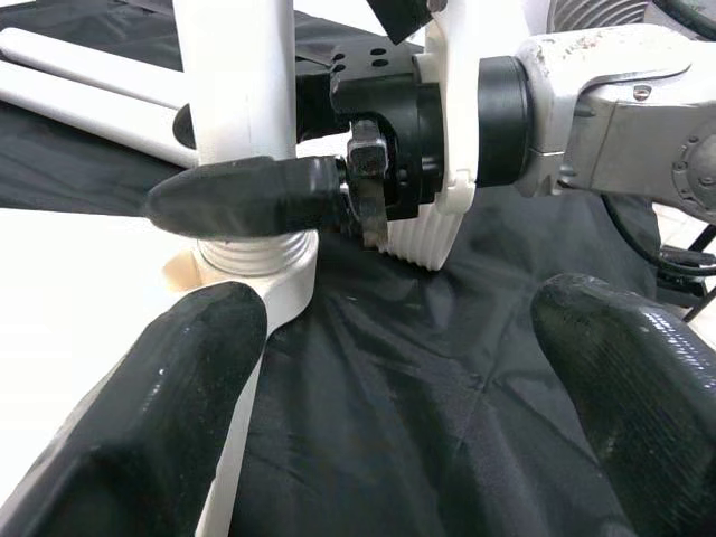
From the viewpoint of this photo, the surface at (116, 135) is 12.2 in away.
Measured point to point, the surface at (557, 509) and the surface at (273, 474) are 4.4 in apart.
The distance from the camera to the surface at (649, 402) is 2.5 in.
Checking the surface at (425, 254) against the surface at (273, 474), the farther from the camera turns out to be the surface at (425, 254).
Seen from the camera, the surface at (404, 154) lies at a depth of 5.9 in.
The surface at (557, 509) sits 7.0 in from the camera.
